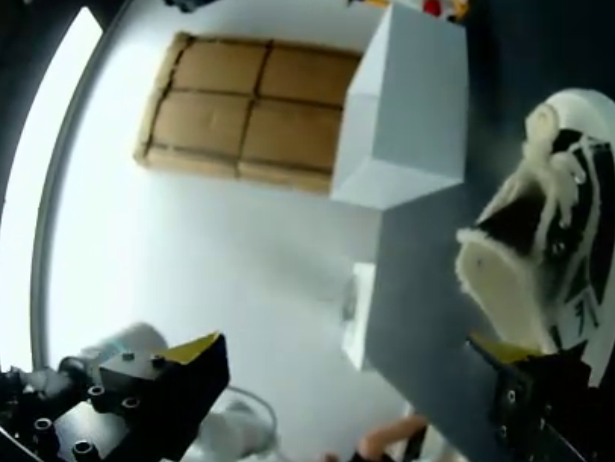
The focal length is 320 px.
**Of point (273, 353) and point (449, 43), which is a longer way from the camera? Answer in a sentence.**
Comparing how far point (273, 353) and point (449, 43) are from the camera, the farther is point (273, 353).

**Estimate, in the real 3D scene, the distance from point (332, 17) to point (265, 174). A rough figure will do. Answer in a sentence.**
The direct distance between point (332, 17) and point (265, 174) works out to 1.1 m.

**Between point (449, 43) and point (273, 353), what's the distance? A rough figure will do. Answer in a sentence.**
The vector from point (449, 43) to point (273, 353) has a length of 1.5 m.

